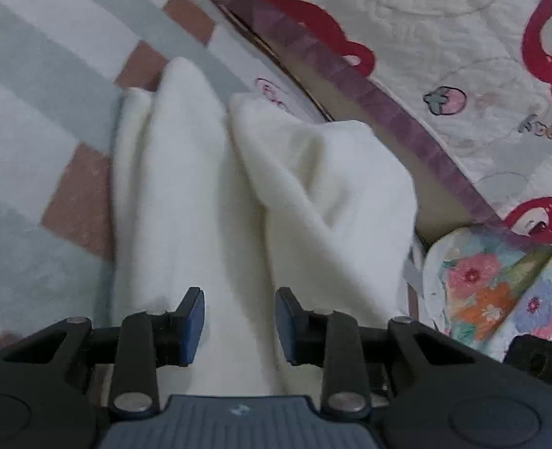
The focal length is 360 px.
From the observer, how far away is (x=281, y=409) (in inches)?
2.48

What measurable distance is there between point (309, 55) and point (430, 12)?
19.2 cm

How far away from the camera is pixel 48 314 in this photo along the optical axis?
0.560 ft

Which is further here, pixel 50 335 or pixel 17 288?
pixel 17 288

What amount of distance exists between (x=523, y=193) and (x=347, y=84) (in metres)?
0.482

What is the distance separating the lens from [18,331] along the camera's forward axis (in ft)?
0.501

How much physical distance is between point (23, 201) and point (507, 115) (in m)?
0.700

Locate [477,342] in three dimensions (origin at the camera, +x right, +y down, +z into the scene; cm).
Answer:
(55.1, 31.8, 84.4)

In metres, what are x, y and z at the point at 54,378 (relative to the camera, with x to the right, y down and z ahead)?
(-0.045, 0.033, 0.061)

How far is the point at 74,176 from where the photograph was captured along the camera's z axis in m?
0.206

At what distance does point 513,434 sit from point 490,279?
98.6 cm

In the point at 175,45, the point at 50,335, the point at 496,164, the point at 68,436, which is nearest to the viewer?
the point at 68,436

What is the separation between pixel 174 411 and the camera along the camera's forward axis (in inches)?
2.36

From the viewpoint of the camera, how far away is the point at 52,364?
0.215ft

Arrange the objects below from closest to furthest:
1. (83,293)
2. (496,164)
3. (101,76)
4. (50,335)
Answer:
1. (50,335)
2. (83,293)
3. (101,76)
4. (496,164)

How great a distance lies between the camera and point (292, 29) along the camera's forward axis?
1.497 feet

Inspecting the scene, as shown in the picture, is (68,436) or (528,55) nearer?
(68,436)

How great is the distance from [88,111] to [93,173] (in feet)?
0.157

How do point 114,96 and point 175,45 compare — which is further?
point 175,45

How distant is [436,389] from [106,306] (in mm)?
193

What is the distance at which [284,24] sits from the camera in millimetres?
449

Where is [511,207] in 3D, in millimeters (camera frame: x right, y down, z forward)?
(528, -34, 694)

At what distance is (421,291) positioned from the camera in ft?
2.470
